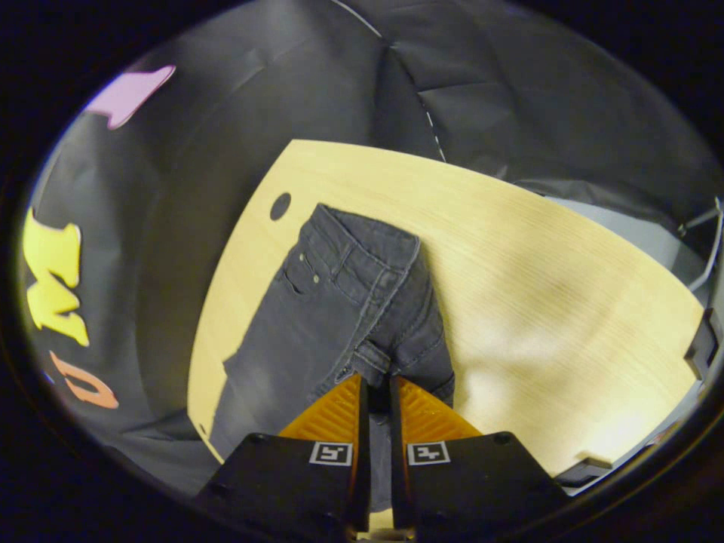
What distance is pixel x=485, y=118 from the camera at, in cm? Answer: It's roughly 54.6 cm from the lens.
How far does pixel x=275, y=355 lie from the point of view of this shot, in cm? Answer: About 28.1 cm.
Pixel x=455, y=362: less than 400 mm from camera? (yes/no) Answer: yes
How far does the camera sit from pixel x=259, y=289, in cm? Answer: Looks like 35.8 cm.
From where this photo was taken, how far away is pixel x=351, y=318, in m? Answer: The depth is 0.223 m.
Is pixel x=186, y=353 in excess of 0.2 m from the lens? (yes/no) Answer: yes
